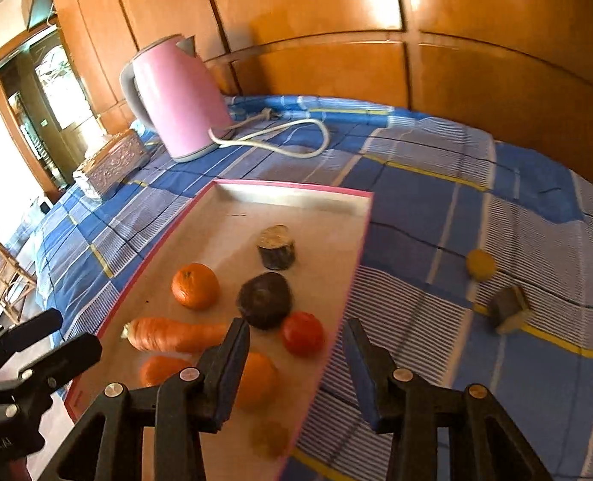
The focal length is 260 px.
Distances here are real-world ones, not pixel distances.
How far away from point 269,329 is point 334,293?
0.06 metres

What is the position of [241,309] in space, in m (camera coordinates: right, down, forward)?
(-0.040, 0.050, 0.184)

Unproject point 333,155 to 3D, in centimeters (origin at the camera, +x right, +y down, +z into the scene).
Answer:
(5.0, -11.4, 33.6)

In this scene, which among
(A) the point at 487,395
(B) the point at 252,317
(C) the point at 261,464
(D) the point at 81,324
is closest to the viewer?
(A) the point at 487,395

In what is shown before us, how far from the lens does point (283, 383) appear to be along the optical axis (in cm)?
15.8

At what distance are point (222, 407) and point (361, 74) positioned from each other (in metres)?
0.48

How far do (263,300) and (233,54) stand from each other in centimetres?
54.5

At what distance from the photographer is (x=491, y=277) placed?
0.17 m

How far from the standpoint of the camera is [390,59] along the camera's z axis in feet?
1.09

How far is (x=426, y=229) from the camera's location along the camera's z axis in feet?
0.76

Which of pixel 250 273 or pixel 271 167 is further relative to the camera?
pixel 271 167

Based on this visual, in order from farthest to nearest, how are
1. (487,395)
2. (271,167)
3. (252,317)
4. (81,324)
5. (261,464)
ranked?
(271,167)
(81,324)
(252,317)
(261,464)
(487,395)

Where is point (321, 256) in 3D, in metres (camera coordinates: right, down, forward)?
(0.022, 0.014, 0.228)

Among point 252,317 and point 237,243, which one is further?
point 237,243

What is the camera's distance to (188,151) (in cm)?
43.7

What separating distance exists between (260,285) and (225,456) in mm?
128

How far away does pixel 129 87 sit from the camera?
384 mm

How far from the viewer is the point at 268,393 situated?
14.0cm

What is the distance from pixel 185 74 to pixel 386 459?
1.762 feet

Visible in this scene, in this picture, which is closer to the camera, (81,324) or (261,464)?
(261,464)

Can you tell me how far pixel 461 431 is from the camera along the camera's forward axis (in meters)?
0.05

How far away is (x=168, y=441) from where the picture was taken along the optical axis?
4.5cm

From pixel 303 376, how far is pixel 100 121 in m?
1.63
